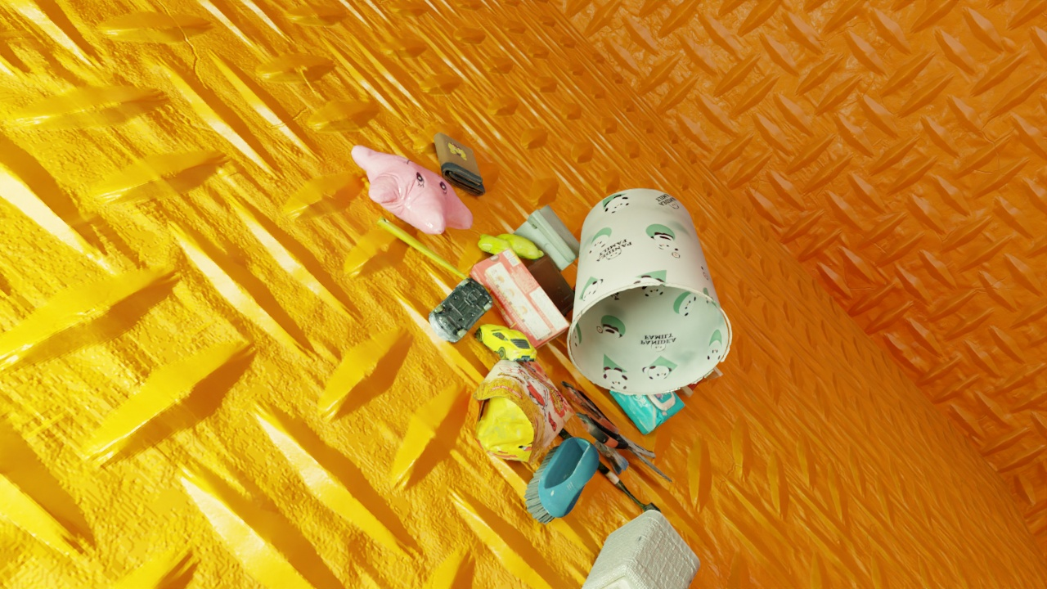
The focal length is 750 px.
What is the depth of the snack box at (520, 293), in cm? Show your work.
Endpoints: (498, 253), (559, 335)
True size ≈ 15.2 cm
Size in pixels = sqrt((559 - 498)^2 + (335 - 253)^2) = 102 px
Depth = focal length * true size / size in pixels = 750 * 15.2 / 102 = 111.8 cm
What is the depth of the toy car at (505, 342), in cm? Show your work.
Endpoints: (475, 333), (536, 354)
True size ≈ 8.6 cm
Size in pixels = sqrt((536 - 475)^2 + (354 - 333)^2) = 65 px
Depth = focal length * true size / size in pixels = 750 * 8.6 / 65 = 99.2 cm
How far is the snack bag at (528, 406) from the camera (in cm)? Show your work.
Endpoints: (529, 361), (529, 465)
True size ≈ 13.2 cm
Size in pixels = 465 - 361 = 104 px
Depth = focal length * true size / size in pixels = 750 * 13.2 / 104 = 95.2 cm
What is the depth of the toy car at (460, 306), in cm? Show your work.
Endpoints: (484, 287), (436, 334)
True size ≈ 8.9 cm
Size in pixels = sqrt((484 - 436)^2 + (334 - 287)^2) = 67 px
Depth = focal length * true size / size in pixels = 750 * 8.9 / 67 = 99.6 cm
